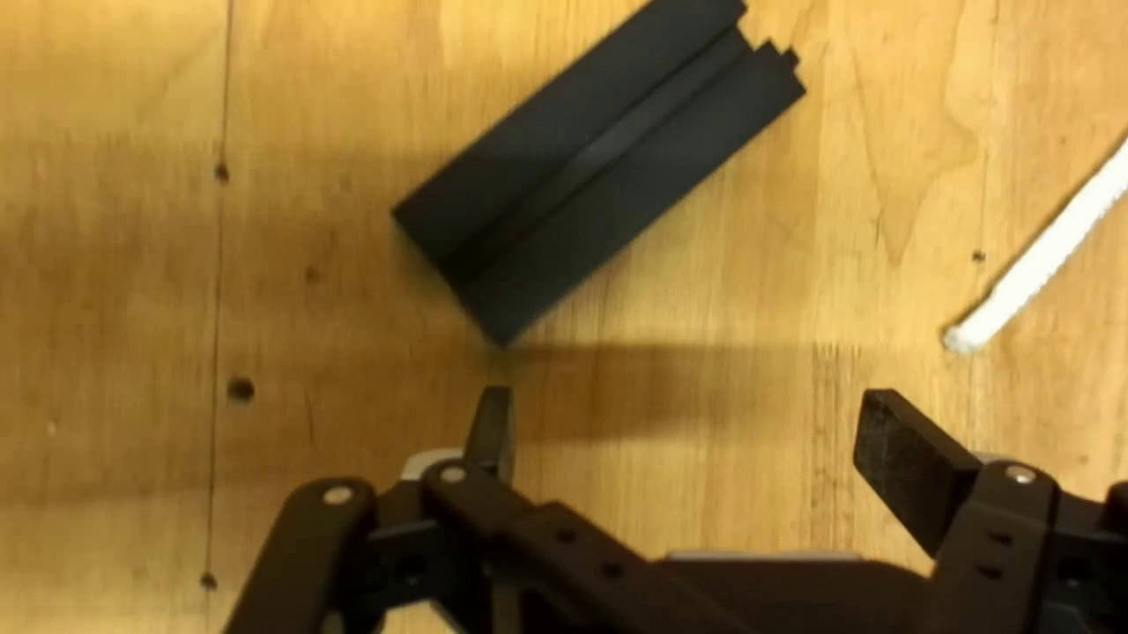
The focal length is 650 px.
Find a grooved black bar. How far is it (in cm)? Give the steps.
Pixel: (546, 130)
Edges: (548, 84), (591, 137)
Size in the image = sqrt((591 - 548)**2 + (137 - 84)**2) = 68 px
Actual size ~ 2.5 cm
Distance from the camera = focal length * actual size / size in the image = 650 * 2.5 / 68 = 23.9 cm
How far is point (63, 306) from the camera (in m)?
0.230
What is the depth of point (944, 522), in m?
0.127
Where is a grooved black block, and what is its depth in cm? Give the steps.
Pixel: (612, 142)
Edges: (447, 279), (739, 34)
Size in the image = sqrt((739 - 447)**2 + (279 - 34)**2) = 381 px
Actual size ~ 14.7 cm
Distance from the camera = focal length * actual size / size in the image = 650 * 14.7 / 381 = 25.1 cm
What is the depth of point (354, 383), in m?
0.245
